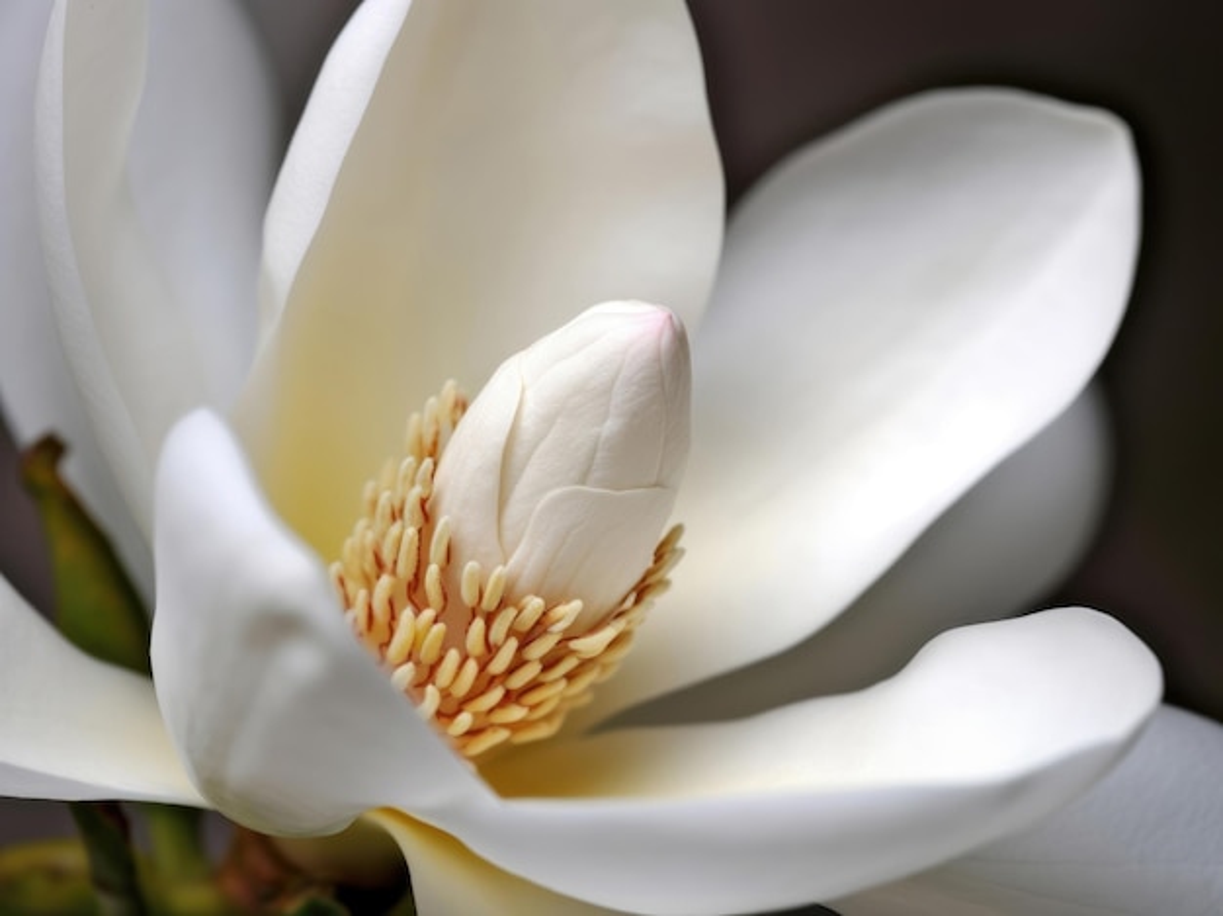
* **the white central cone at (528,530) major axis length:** 4.4 centimeters
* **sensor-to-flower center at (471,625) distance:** 26.2 centimeters
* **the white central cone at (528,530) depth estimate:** 25.9 centimeters
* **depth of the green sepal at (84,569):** 26.6 centimeters
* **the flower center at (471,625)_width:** 3.1 centimeters
